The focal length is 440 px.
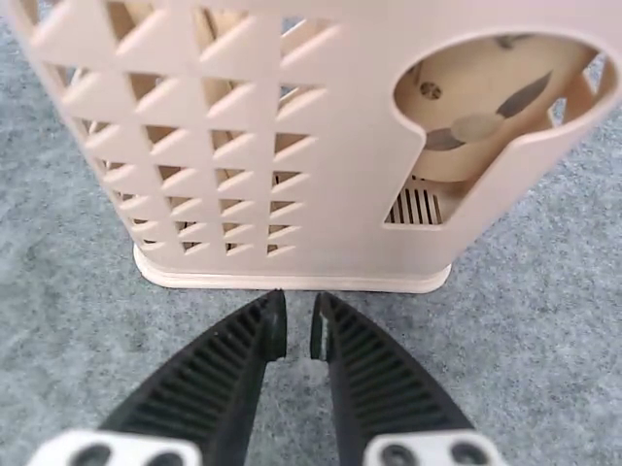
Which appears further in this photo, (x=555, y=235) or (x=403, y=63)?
(x=555, y=235)

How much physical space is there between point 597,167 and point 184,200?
0.232 meters

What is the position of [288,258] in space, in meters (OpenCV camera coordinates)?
(-0.012, 0.010, 0.172)

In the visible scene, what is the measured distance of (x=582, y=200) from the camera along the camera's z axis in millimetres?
238

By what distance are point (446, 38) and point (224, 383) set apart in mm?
83

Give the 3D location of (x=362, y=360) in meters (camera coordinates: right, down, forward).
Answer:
(0.011, 0.030, 0.104)

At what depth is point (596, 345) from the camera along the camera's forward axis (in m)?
0.197

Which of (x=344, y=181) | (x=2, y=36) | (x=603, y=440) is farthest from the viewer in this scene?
(x=2, y=36)

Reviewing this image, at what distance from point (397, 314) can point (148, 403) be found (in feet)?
0.416

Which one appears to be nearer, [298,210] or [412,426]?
[412,426]

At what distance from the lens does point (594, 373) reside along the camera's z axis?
0.190m

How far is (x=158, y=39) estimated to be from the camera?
0.276 feet

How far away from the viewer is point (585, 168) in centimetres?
25.0

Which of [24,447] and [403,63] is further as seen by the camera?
[24,447]

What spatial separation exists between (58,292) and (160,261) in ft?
0.152

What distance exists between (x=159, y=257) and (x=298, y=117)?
98 mm

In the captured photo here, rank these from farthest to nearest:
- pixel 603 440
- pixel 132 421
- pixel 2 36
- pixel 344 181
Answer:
pixel 2 36 → pixel 603 440 → pixel 344 181 → pixel 132 421

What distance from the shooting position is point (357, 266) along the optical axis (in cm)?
17.9

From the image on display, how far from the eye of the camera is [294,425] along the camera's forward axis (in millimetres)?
167

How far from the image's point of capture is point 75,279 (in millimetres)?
186

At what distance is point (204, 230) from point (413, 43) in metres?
0.096

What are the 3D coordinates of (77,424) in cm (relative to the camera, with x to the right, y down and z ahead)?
(-8.7, 6.9, 15.9)

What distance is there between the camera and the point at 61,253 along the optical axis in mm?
191
